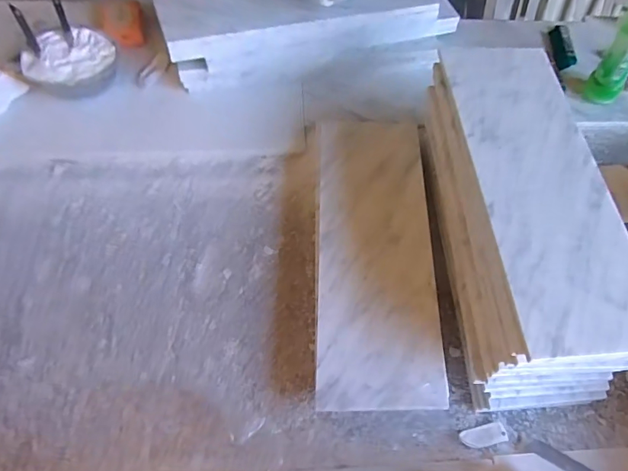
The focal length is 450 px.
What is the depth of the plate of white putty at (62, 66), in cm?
75.1
